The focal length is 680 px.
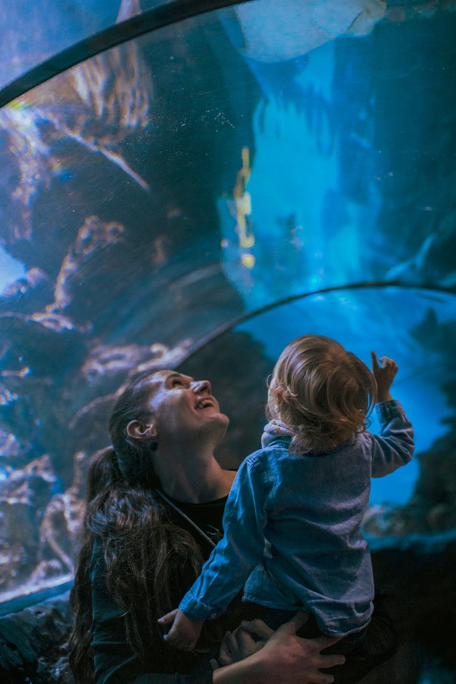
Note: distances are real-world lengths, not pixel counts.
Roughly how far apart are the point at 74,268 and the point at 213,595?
108 cm

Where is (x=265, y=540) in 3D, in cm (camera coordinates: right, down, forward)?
(6, 34, 115)

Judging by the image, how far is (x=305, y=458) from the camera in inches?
45.8

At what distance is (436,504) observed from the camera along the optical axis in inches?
61.5

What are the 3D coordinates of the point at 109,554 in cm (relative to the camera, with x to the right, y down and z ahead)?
(-23, 42, 133)

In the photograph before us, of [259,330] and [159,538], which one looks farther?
[259,330]

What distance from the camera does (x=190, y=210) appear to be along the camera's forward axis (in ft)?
6.43

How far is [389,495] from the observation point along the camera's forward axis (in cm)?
153

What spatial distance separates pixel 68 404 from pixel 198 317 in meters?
0.51

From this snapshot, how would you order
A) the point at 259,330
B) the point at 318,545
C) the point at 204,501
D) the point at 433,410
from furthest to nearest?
the point at 259,330 → the point at 433,410 → the point at 204,501 → the point at 318,545

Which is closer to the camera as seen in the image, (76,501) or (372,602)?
(372,602)

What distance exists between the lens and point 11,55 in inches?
56.4

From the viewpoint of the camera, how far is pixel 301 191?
77.4 inches

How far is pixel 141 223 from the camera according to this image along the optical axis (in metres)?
1.93

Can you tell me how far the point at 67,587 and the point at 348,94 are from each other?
1.63m

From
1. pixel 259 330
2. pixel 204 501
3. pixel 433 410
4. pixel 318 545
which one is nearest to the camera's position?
pixel 318 545

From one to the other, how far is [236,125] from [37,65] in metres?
0.55

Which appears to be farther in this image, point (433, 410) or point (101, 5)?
point (433, 410)

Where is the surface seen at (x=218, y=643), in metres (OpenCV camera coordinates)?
(-0.02, 0.50, 1.13)

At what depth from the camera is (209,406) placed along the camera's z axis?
1.45 meters

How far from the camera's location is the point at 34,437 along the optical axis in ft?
6.74

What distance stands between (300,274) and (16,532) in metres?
1.15

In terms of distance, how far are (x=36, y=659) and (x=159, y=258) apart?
44.8 inches
